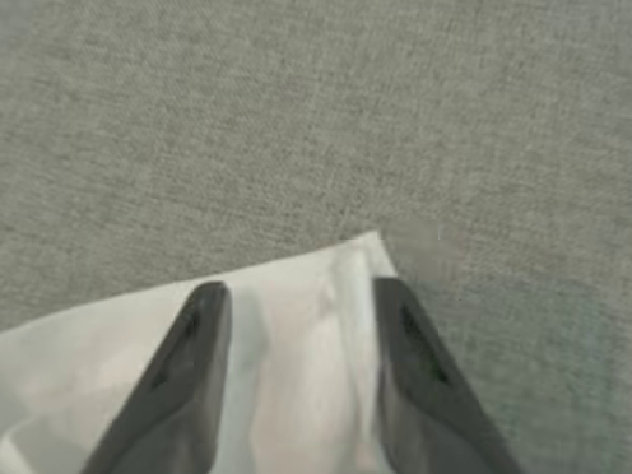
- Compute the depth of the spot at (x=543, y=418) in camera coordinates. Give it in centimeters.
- The spot at (x=543, y=418) sits about 9.4 cm away.
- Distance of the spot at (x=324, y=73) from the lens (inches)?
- The camera is 4.8 in from the spot at (x=324, y=73).
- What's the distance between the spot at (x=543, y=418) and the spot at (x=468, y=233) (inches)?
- 1.2 in or so.
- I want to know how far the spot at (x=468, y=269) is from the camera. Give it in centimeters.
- 10.1 cm or so.
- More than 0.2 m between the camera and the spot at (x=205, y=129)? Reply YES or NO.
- NO
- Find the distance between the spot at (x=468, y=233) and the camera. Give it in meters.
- 0.103 m.
